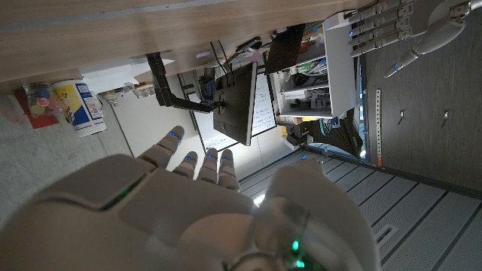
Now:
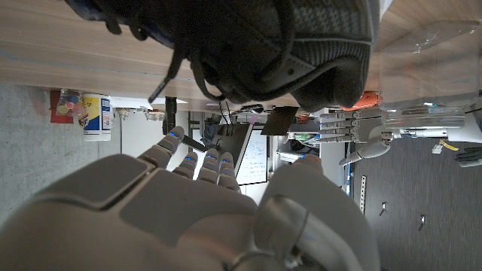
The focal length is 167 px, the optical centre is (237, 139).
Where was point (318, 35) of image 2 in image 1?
out of view
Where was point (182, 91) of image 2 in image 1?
[163, 36]
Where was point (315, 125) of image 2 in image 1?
[317, 49]
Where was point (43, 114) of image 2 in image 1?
[20, 121]
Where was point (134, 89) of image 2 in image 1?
[105, 54]
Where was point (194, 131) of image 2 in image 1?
[191, 96]
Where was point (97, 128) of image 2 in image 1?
[87, 119]
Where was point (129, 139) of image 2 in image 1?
[130, 125]
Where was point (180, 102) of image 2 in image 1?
[165, 61]
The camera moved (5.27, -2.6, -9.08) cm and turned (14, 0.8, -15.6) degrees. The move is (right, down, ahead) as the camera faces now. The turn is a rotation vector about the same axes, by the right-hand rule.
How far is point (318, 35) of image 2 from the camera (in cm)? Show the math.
Match in image 1: out of view, so can't triangulate
Estimated depth ≈ 8.6 cm
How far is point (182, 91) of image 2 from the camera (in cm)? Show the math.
Match in image 1: (163, 36)
Lens distortion: small, but non-square pixels can throw off triangulation
Estimated depth ≈ 59.5 cm
